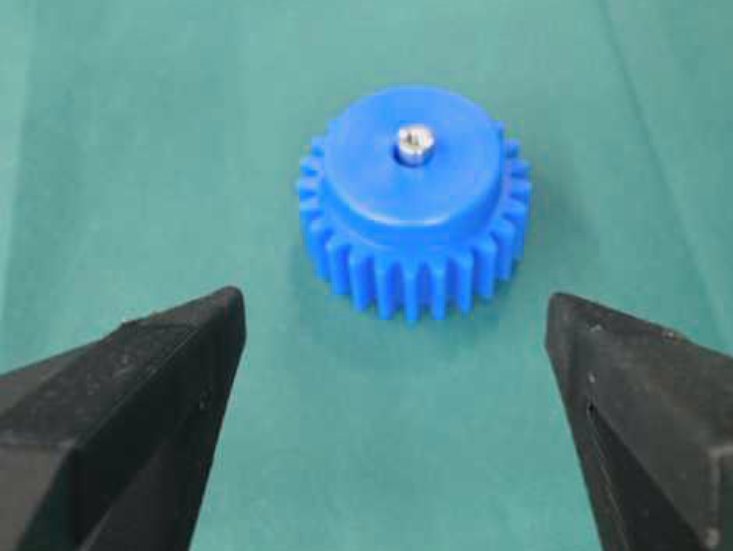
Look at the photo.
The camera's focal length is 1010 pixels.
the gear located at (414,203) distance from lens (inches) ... 13
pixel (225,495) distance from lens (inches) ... 12
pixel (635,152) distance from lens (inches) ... 15
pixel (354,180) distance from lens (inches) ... 13
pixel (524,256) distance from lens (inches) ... 14
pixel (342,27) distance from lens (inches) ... 17
